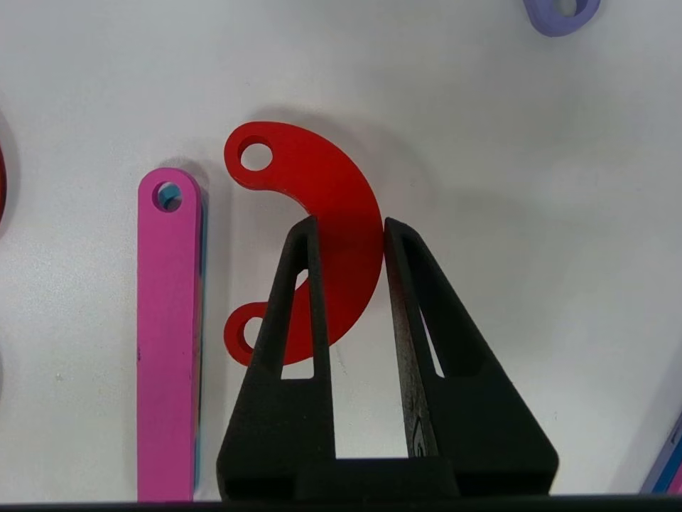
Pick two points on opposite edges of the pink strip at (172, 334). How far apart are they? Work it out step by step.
Actual size ≈ 2.2 cm
Edge pixels: (136, 334), (199, 335)
Apparent size = √((199 − 136)² + (335 − 334)²) = 63 px
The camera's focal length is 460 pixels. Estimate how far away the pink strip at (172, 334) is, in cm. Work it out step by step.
Distance = focal length × actual size ÷ apparent size = 460 × 2.2 ÷ 63 = 16.1 cm
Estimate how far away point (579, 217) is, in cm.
14.7
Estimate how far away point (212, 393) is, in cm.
16.6
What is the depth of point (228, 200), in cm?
15.5
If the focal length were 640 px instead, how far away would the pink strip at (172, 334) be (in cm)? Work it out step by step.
Distance = focal length × actual size ÷ apparent size = 640 × 2.2 ÷ 63 = 22.3 cm
